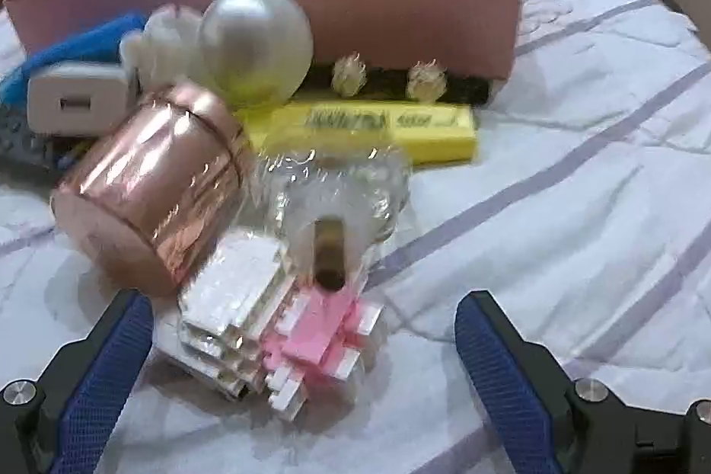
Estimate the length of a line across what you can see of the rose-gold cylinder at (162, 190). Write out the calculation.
True span ≈ 5.9 cm
Endpoints: (95, 259), (235, 118)
Span in the image = √((235 − 95)² + (259 − 118)²) = 199 px
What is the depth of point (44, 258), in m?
0.143
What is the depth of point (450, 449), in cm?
9.1
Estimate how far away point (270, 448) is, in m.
0.096
